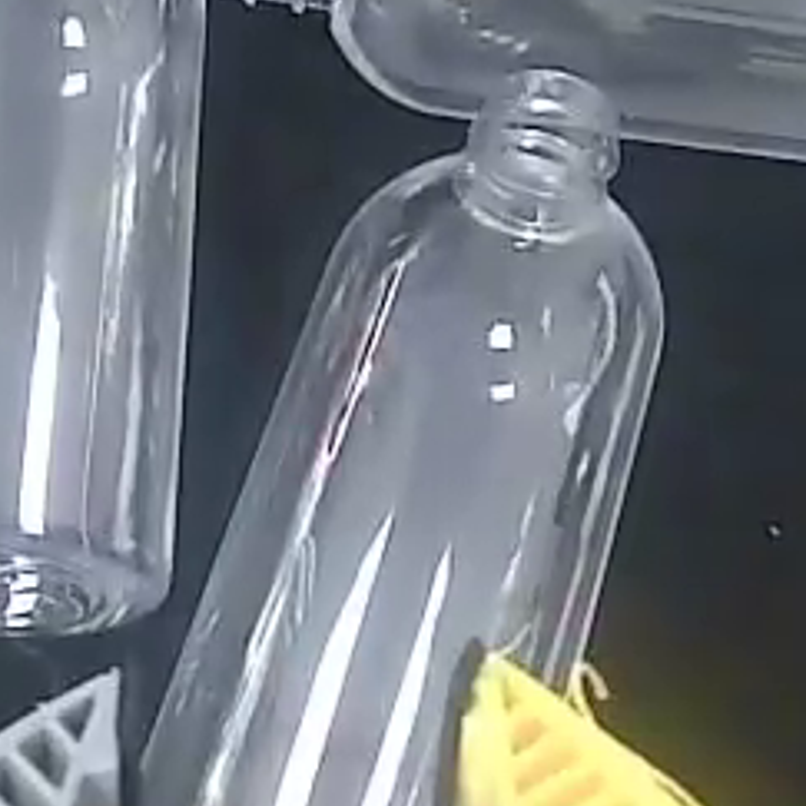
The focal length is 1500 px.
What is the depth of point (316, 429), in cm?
17.4
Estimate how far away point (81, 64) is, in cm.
17.3
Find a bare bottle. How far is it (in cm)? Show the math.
Location: (426, 512)
Endpoints: (255, 455), (601, 570)
Size in pixels = sqrt((601 - 255)^2 + (570 - 455)^2) = 365 px
Physical size ≈ 4.2 cm
Depth = focal length * physical size / size in pixels = 1500 * 4.2 / 365 = 17.3 cm
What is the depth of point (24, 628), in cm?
17.4
